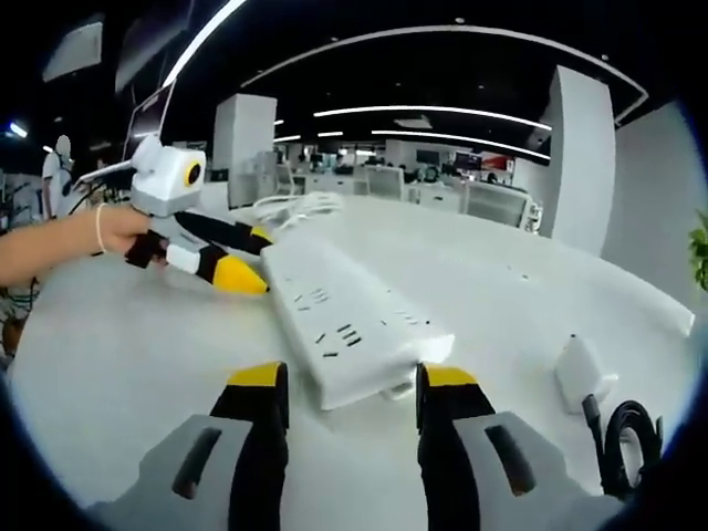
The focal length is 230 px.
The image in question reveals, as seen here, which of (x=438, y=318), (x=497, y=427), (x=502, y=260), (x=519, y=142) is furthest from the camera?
(x=519, y=142)

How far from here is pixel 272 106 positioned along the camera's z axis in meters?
3.73

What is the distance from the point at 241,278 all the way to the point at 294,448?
14.8cm

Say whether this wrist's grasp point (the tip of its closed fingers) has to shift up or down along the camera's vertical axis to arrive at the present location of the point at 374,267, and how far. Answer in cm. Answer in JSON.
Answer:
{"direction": "up", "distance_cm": 5.2}

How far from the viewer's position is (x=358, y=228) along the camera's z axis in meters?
0.48

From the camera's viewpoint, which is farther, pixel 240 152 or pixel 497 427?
pixel 240 152

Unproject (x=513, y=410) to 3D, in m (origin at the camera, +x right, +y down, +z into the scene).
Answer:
(0.106, 0.096, 0.103)

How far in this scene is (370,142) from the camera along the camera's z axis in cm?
477.7

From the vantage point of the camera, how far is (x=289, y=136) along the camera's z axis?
4.86m

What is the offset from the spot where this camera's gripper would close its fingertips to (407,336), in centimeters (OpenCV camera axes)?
(2.0, -1.4, -0.1)

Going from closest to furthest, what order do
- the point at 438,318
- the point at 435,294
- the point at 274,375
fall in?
the point at 274,375 < the point at 438,318 < the point at 435,294

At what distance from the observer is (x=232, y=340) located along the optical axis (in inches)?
6.12

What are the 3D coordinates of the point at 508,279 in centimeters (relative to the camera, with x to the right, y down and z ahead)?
(23.6, 2.3, 29.9)

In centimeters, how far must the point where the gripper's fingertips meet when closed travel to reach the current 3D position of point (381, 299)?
4.7

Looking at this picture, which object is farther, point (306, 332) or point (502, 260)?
point (502, 260)

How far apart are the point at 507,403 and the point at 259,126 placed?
485.9 centimetres

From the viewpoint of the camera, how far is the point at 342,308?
0.15 metres

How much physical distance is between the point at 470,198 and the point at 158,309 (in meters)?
1.56

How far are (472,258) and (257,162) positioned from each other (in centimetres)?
417.2

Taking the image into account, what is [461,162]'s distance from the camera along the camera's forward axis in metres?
4.26

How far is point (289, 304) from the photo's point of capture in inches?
6.39

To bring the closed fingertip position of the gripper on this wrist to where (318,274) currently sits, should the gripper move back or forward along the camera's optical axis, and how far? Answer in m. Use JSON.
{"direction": "forward", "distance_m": 0.066}

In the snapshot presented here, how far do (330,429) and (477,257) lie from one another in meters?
0.37

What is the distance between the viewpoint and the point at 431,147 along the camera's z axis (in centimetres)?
447.5

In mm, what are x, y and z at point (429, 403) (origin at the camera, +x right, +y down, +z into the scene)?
(29, 52, 73)

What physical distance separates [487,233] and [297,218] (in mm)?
497

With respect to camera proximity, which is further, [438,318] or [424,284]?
[424,284]
